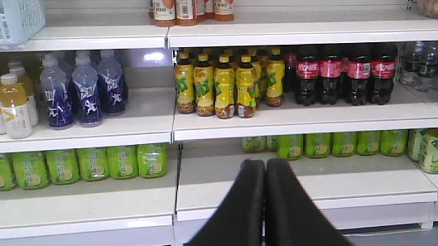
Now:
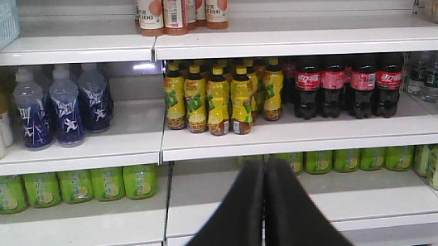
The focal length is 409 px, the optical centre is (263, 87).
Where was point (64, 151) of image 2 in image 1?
[84, 131]
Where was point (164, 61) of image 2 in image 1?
[175, 51]
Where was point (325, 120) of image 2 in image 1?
[324, 106]
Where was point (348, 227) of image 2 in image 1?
[344, 204]
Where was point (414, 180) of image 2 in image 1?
[407, 164]
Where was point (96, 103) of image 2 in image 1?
[113, 88]
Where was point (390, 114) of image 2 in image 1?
[384, 102]
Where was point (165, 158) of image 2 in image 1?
[176, 138]
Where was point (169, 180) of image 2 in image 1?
[178, 162]
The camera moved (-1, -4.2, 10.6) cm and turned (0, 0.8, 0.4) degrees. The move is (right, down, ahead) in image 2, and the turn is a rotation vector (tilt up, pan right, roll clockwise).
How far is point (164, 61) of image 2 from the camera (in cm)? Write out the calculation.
In image 1: (175, 51)
Lens distortion: small
Without the rotation = (175, 51) rotated by (0, -0.8, -0.4) degrees = (169, 52)
Parallax in y = 52 - 61 = -9 px, too small to triangulate
Estimated depth ≈ 131.1 cm
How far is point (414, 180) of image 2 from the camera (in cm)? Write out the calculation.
In image 1: (407, 164)
Lens distortion: small
Without the rotation = (407, 164) rotated by (0, -0.8, -0.4) degrees = (401, 163)
Parallax in y = 163 - 180 = -17 px
Pixels from centre = 163 - 87 = 76 px
Depth = (focal length × move down - pixels from centre × move ahead) / parallax = (409 × (-4.2) - 76 × 10.6) / (-17) = (-1717.8 - 805.6) / (-17) = -2523.4 / (-17) = 148.4 cm
